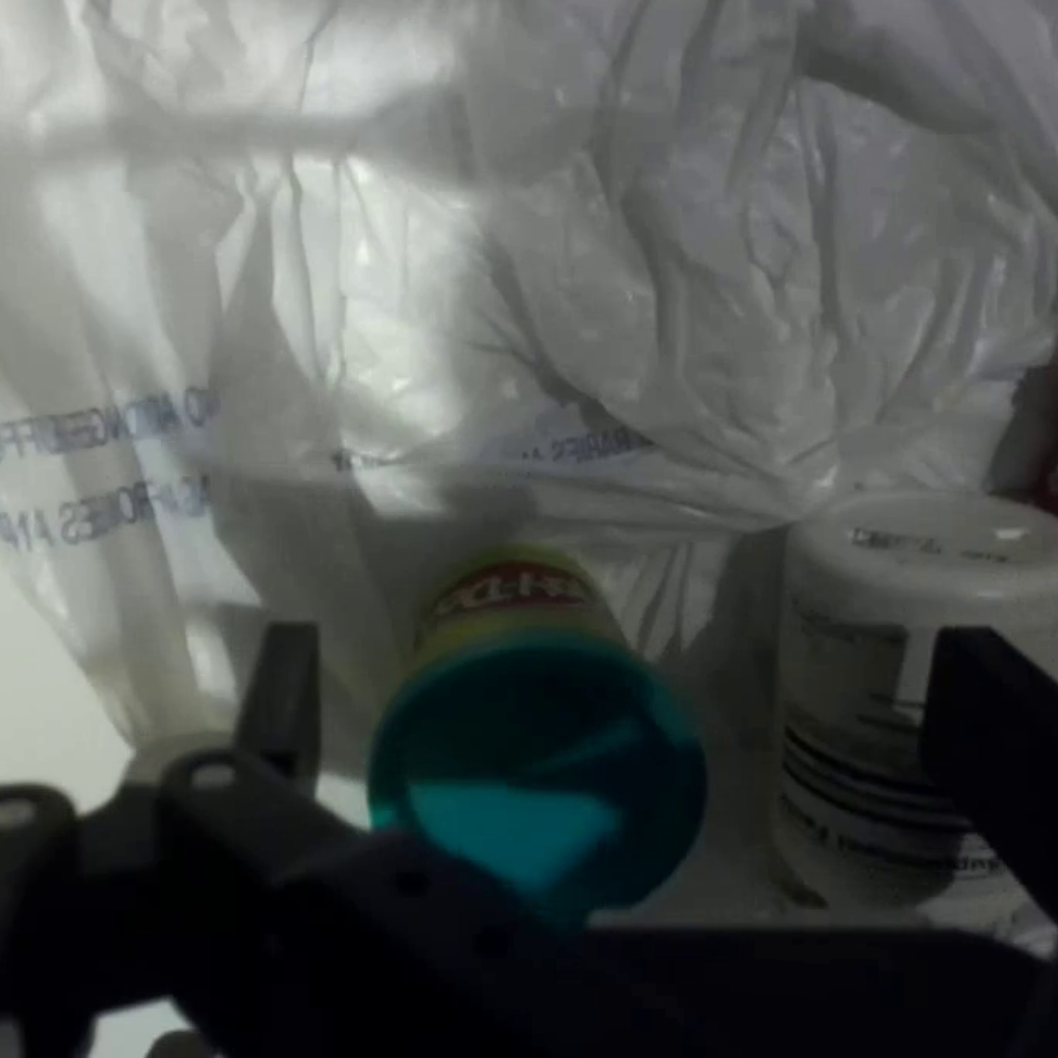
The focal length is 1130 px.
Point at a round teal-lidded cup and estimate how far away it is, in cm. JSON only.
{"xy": [535, 761], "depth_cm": 17.2}
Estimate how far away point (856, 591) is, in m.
0.178
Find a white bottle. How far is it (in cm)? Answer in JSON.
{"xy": [913, 565], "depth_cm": 17.6}
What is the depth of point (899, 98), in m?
0.179
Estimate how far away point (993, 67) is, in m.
0.177
